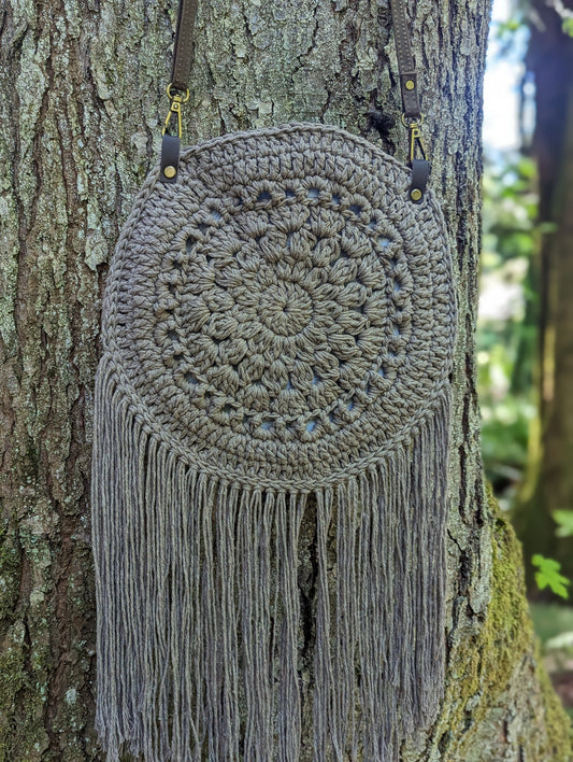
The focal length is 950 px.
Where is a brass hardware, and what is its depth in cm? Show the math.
Pixel: (175, 109)
Edge pixels: (170, 82), (180, 139)
Span in pixels = sqrt((180 - 170)**2 + (139 - 82)**2) = 58 px
True span ~ 4.2 cm
Distance from the camera = focal length * true span / span in pixels = 950 * 4.2 / 58 = 68.8 cm
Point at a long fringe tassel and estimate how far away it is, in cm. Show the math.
Pixel: (247, 602)
Edge pixels: (96, 579), (441, 628)
Span in pixels = sqrt((441 - 96)**2 + (628 - 579)**2) = 348 px
True span ~ 26.2 cm
Distance from the camera = focal length * true span / span in pixels = 950 * 26.2 / 348 = 71.5 cm
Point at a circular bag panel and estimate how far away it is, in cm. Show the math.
Pixel: (282, 306)
Edge pixels: (275, 483), (291, 128)
Span in pixels = sqrt((291 - 275)**2 + (483 - 128)**2) = 355 px
True span ~ 26.1 cm
Distance from the camera = focal length * true span / span in pixels = 950 * 26.1 / 355 = 69.8 cm
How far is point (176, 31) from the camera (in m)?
0.70
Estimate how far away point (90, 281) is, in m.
0.72
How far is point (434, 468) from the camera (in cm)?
73.7
